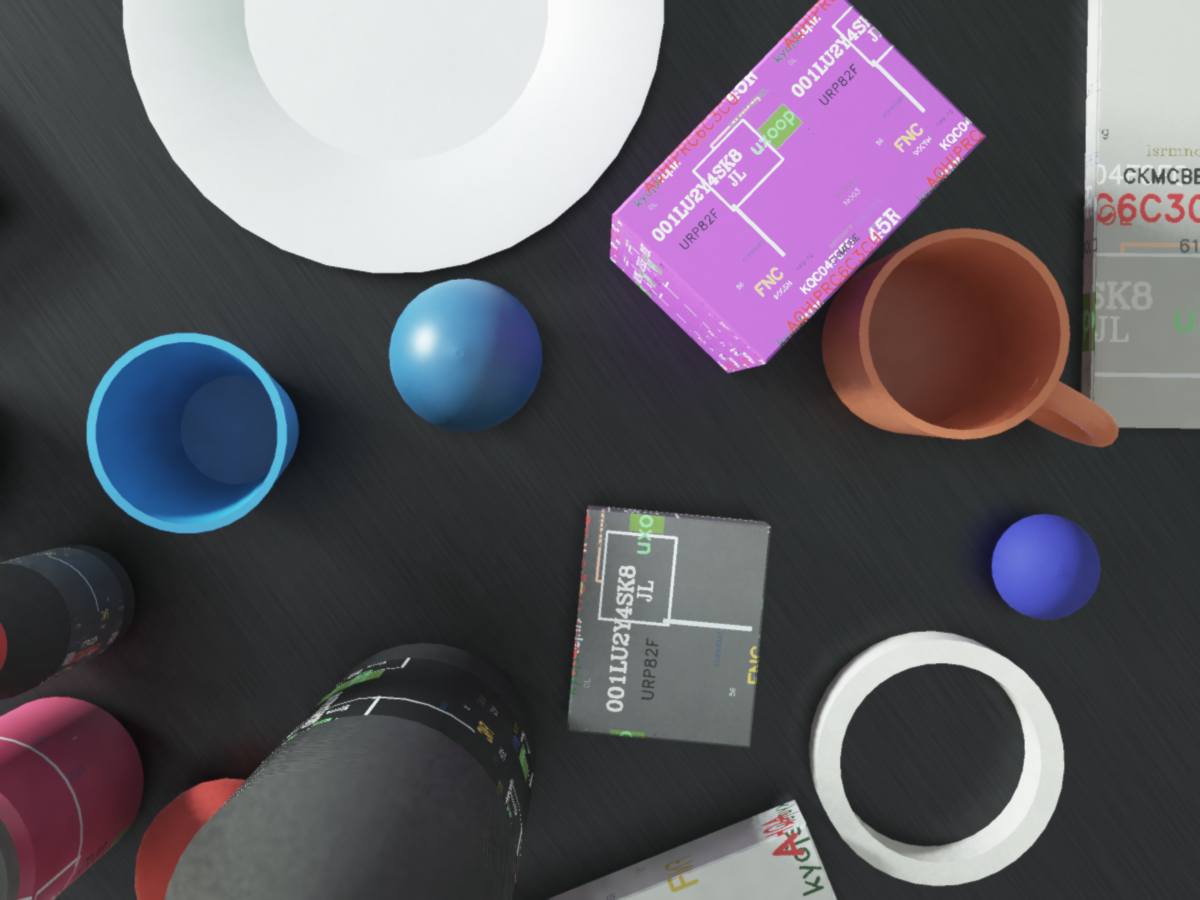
Checking: how far is the ball located at column 465, row 355 from my camera right now, in centimeters? ~61.5cm
How far does the camera sit from the mug located at column 957, row 343, in centimeters? ~66.7cm
Judge whether point column 1157, row 888 lies more than 50cm away from the camera. yes
What's the distance from my viewpoint to the box located at column 669, row 626, in centimeters? ~64.6cm
For this image, determine the depth of point column 1086, row 228. Answer in centimeters. ~66.7cm
How far is the cup located at column 189, row 432 from me, looking through this camera, in centimeters? ~66.9cm
Check whether the distance from the camera to point column 1169, row 286 is below 100cm. yes
